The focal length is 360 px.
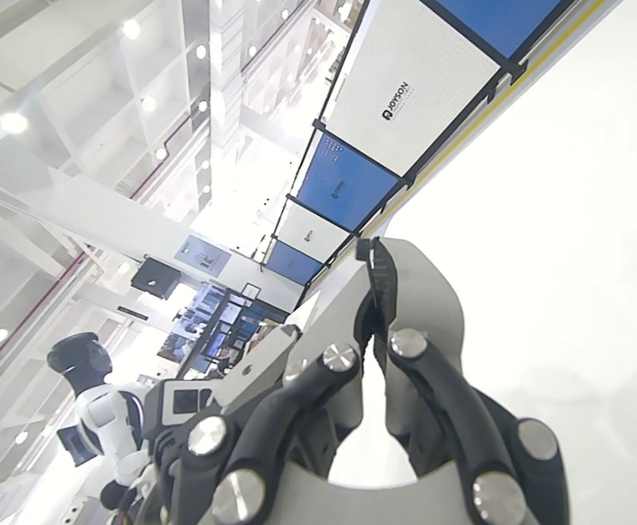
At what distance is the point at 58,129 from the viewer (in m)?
5.53

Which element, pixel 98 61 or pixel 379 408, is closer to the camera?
pixel 379 408

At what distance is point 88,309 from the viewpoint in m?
6.71

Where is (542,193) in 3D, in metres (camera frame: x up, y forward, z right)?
(0.062, 0.265, 0.200)

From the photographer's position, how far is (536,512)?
2.16 inches

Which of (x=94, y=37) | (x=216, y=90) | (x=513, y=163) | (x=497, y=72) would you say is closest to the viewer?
(x=513, y=163)

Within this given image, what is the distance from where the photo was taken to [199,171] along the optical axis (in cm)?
719.1

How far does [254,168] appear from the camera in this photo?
23.138ft

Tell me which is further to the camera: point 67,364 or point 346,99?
point 346,99

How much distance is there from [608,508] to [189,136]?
7854mm

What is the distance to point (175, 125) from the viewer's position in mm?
7093

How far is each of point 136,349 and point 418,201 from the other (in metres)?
6.45

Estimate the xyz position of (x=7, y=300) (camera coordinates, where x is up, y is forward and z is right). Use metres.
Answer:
(-0.603, 6.243, -4.723)

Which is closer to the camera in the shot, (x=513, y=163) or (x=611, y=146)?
(x=611, y=146)

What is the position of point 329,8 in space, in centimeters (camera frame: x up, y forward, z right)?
(488.1, 658.2, 31.4)

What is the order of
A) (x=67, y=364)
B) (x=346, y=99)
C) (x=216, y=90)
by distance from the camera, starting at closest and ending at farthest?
(x=67, y=364) → (x=346, y=99) → (x=216, y=90)

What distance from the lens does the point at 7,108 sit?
4621 millimetres

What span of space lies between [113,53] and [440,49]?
212.33 inches

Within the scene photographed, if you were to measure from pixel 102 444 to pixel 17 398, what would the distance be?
22.353ft

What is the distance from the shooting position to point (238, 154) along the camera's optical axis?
7.08 metres

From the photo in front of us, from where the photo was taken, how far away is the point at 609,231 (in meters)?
0.18

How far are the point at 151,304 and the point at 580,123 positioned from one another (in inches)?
261.34

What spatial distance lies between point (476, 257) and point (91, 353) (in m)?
1.74
